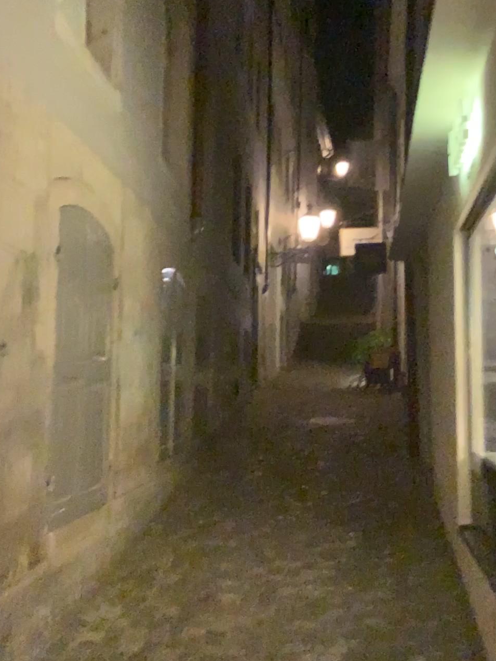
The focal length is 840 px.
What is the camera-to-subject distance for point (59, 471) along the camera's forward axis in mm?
4590

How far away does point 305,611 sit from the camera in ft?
15.4

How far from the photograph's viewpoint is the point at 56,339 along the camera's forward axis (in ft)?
14.4

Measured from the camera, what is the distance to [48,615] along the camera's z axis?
4298mm

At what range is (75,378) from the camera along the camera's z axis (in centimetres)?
481

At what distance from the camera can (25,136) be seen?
153 inches

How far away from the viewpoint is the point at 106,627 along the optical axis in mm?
4347

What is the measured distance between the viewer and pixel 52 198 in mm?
4292

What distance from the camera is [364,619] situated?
4558mm
